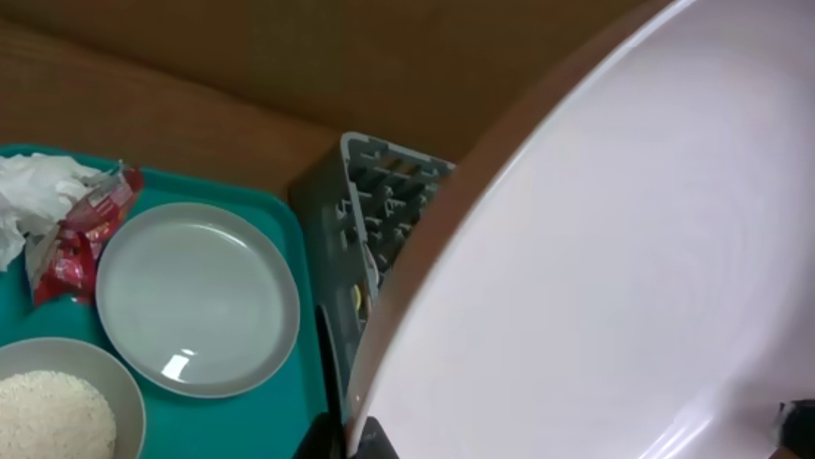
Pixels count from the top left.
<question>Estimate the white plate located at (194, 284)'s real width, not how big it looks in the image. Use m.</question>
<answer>0.183 m</answer>
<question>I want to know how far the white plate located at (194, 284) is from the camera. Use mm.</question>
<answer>446 mm</answer>
